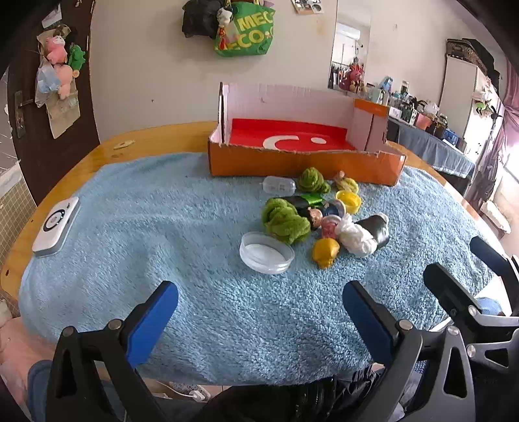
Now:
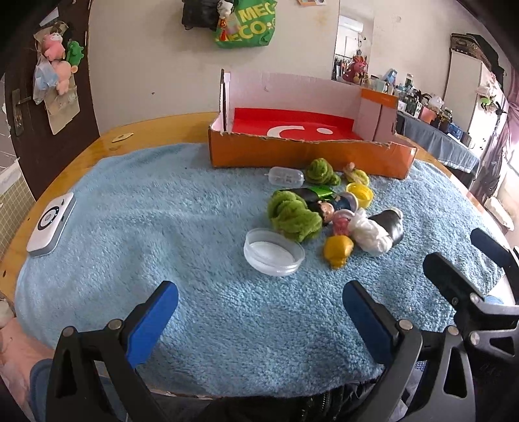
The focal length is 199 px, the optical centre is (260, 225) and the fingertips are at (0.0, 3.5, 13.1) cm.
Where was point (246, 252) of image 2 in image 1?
[242, 253]
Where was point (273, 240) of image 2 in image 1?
[266, 243]
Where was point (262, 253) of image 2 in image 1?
[257, 254]
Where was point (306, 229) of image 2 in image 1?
[296, 232]
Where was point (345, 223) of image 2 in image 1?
[332, 228]
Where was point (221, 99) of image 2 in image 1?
[220, 111]
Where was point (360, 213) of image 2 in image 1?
[346, 218]
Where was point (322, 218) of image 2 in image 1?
[311, 223]
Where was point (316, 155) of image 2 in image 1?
[308, 165]
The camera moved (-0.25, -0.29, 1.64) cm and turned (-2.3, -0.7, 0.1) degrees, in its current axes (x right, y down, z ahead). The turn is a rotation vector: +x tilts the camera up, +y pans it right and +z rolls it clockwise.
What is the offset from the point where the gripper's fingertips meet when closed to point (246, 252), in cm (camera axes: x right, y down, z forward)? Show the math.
Same point in image 1: (242, 253)
Lens distortion: small
Without the rotation = (242, 253) rotated by (2.3, 0.7, -0.1) degrees = (245, 245)
Shift in y = 245 - 252 = -7 px, too small to triangulate
Depth: about 13.2 cm
Right of the camera = (x - centre x) * depth / focal length = (246 - 260) * 13.2 / 199 = -0.9 cm
Down from the camera = (y - centre y) * depth / focal length = (252 - 225) * 13.2 / 199 = 1.8 cm
From the fingertips = (right, down, depth) - fingertips = (-0.9, 1.8, 13.2) - (0.0, 3.5, 13.1) = (-0.9, -1.7, 0.1) cm
Between the fingers? maybe
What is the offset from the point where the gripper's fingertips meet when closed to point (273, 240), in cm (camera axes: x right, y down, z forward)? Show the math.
Same point in image 1: (266, 243)
Lens distortion: small
Without the rotation = (266, 243) rotated by (2.3, 0.7, -0.1) degrees = (268, 235)
Shift in x = 268 - 273 = -5 px, too small to triangulate
Depth: about 14.8 cm
Right of the camera = (x - centre x) * depth / focal length = (273 - 260) * 14.8 / 199 = 1.0 cm
Down from the camera = (y - centre y) * depth / focal length = (240 - 225) * 14.8 / 199 = 1.1 cm
From the fingertips = (right, down, depth) - fingertips = (1.0, 1.1, 14.8) - (0.0, 3.5, 13.1) = (1.0, -2.4, 1.7) cm
Between the fingers? no
